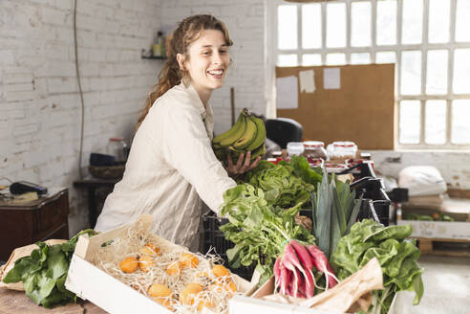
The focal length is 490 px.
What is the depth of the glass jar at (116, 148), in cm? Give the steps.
Edges: (116, 137), (116, 162)
Actual span ~ 23.1 cm
Span in the image = 162 - 137 = 25 px
Distance = focal length * actual span / span in the image = 490 * 23.1 / 25 = 452.8 cm
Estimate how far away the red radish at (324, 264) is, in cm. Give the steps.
Edges: (312, 245), (333, 287)
Actual span ~ 10.5 cm
Span in the image = sqrt((333 - 312)**2 + (287 - 245)**2) = 47 px
Distance = focal length * actual span / span in the image = 490 * 10.5 / 47 = 109.5 cm
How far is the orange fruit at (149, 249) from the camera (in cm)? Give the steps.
Edges: (140, 249), (160, 253)
Actual span ~ 5.9 cm
Span in the image = sqrt((160 - 140)**2 + (253 - 249)**2) = 20 px
Distance = focal length * actual span / span in the image = 490 * 5.9 / 20 = 144.6 cm
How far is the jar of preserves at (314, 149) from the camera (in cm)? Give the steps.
Edges: (302, 153), (326, 153)
Actual span ~ 14.9 cm
Span in the image = 326 - 302 = 24 px
Distance = focal length * actual span / span in the image = 490 * 14.9 / 24 = 304.2 cm
